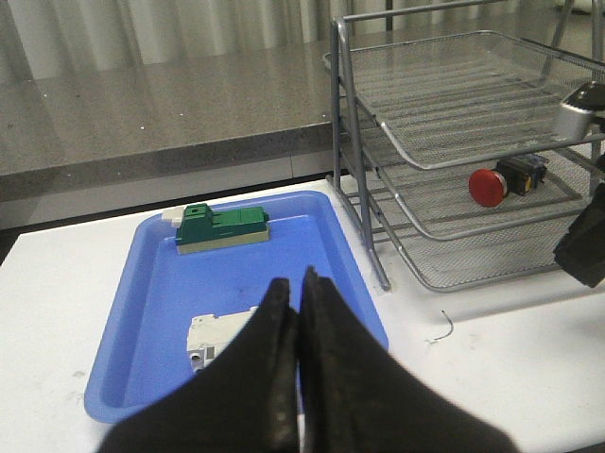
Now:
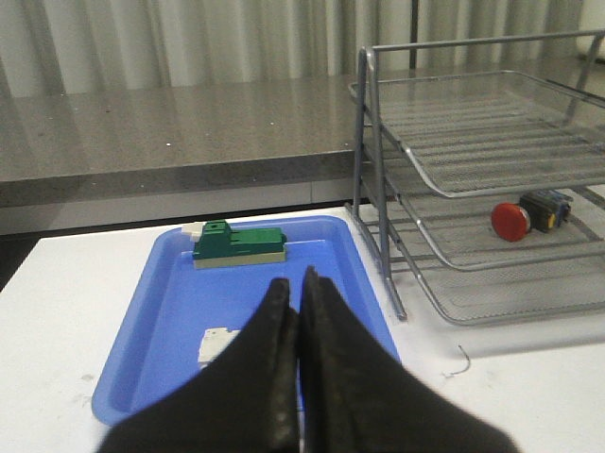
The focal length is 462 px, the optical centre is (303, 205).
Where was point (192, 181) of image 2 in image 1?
[169, 165]
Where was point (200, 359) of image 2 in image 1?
[189, 348]
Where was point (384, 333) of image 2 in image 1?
[369, 307]
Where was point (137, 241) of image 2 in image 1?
[118, 230]
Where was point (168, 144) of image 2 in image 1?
[142, 128]
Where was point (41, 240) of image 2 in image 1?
[20, 236]
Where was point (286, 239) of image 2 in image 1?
[269, 217]
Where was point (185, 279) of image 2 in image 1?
[170, 266]
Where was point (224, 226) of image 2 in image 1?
[205, 210]
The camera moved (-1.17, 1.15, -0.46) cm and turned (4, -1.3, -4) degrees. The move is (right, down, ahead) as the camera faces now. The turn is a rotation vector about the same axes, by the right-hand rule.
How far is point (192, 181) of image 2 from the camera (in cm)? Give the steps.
Match in image 1: (169, 165)
Lens distortion: small
Corrected for the turn = (169, 165) rotated by (-4, 1.3, 4) degrees = (183, 189)
Disparity in x = 183 - 192 = -9 px, too small to triangulate
Depth by eye ≈ 70.3 cm
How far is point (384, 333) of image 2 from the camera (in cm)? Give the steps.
Match in image 1: (369, 307)
Lens distortion: small
Corrected for the turn = (369, 307) rotated by (-4, 1.3, 4) degrees = (372, 347)
Disparity in y = 347 - 333 = 14 px
Pixels from centre = 347 - 205 = 142 px
Depth = (focal length * move down - pixels from centre * move ahead) / disparity = (462 * 1.15 - 142 * (-0.46)) / 14 = (531.3 - (-65.32)) / 14 = 596.62 / 14 = 42.6 cm
